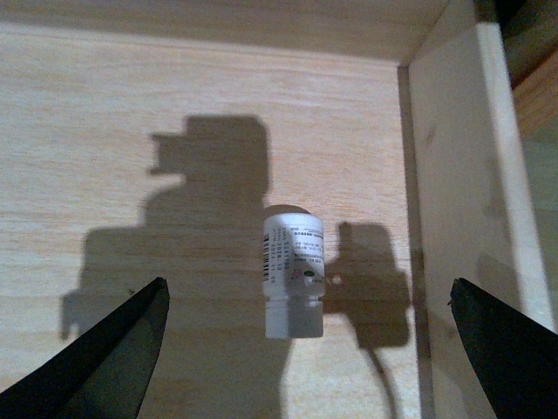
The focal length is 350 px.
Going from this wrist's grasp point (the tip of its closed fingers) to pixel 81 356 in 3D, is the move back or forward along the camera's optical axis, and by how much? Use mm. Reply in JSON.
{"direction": "back", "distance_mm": 33}

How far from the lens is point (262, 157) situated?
0.208 m

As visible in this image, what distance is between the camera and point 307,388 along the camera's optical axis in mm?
172

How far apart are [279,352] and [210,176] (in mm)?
103

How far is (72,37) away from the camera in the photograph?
21.8cm

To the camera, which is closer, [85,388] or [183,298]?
[85,388]

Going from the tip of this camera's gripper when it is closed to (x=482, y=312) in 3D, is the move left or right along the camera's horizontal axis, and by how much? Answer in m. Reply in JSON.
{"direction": "right", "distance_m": 0.044}

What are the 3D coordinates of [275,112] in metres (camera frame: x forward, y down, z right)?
(0.217, -0.063, -0.002)

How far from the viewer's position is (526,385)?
75 millimetres

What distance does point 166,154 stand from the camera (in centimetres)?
20.3

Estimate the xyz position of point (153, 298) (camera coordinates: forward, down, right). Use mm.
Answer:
(88, 22, -32)

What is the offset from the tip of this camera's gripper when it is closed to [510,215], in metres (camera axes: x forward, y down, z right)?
(0.027, -0.022, 0.078)

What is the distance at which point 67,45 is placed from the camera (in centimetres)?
21.8

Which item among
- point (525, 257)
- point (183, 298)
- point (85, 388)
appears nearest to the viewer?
point (85, 388)

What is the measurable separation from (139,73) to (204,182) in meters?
0.085

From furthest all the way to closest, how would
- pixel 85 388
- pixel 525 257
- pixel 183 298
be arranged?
pixel 183 298
pixel 525 257
pixel 85 388

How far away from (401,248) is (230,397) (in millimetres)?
120

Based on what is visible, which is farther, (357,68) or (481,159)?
(357,68)

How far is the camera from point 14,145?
196 millimetres

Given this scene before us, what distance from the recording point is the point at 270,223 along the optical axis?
0.165m

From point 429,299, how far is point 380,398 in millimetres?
57

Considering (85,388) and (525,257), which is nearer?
(85,388)

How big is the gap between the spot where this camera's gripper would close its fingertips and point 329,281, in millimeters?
92

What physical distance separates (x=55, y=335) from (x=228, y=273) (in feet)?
0.293

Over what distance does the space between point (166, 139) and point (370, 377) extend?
6.83 inches

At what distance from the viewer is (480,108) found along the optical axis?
0.149m

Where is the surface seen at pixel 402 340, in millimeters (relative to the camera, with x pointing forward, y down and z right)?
(183, 67, 65)
